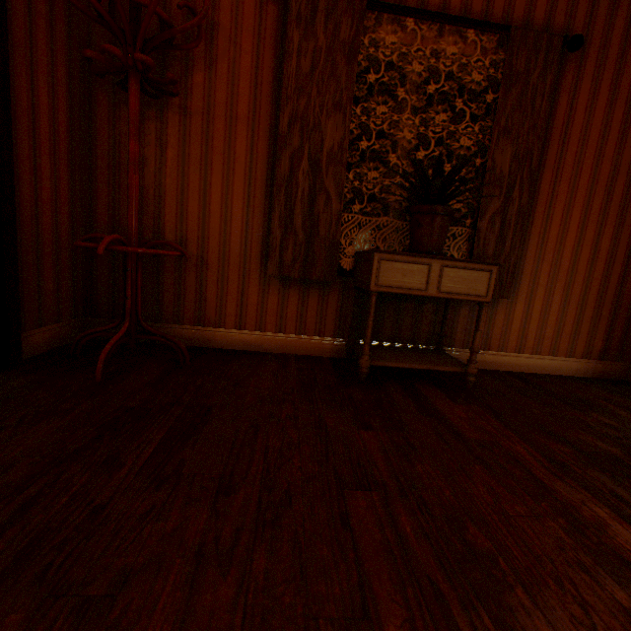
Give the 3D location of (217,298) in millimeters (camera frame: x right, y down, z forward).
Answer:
(-772, -136, 2482)

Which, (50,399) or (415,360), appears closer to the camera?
(50,399)

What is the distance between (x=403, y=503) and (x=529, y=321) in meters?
2.36

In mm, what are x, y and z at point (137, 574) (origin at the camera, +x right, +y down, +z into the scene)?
(-411, 597, 728)

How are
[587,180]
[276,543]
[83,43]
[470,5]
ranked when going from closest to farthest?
1. [276,543]
2. [83,43]
3. [470,5]
4. [587,180]

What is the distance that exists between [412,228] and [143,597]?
2.07 meters

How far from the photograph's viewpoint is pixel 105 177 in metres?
2.28

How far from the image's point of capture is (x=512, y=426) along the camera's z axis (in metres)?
1.70

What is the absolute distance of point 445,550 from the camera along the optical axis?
2.88ft

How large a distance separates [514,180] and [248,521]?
277cm

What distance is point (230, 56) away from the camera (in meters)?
2.21

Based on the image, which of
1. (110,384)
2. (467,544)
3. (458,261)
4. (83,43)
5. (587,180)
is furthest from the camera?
(587,180)

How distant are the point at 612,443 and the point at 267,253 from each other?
7.77 feet

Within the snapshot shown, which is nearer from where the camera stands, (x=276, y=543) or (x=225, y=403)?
(x=276, y=543)

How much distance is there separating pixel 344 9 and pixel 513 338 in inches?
110

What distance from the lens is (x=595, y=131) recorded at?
2.50 meters

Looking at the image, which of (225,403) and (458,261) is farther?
(458,261)

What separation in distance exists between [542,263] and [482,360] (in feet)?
3.10

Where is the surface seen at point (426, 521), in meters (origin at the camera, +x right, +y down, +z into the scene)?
(0.34, 0.64, 0.98)

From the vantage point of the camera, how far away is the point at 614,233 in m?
2.65

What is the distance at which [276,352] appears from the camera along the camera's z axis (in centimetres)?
258

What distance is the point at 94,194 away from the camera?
2.29m

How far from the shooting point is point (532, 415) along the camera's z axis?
187 cm
